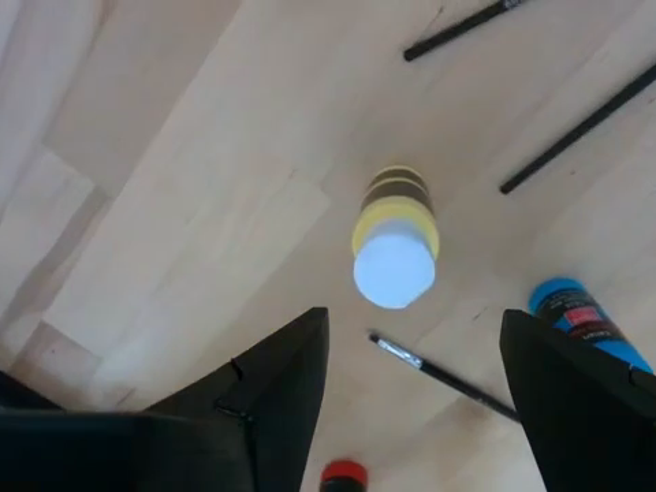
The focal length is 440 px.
Relative to the gripper, the blue bottle located at [584, 323] is on the right.
Looking through the camera, the yellow paint bottle located at [395, 253] is about 142 mm away.
Taken left-right from the claw, the yellow paint bottle located at [395, 253] is located 3 mm to the left.
Along the tool axis, the blue bottle located at [584, 323] sits beyond the tool tip by 85 mm.
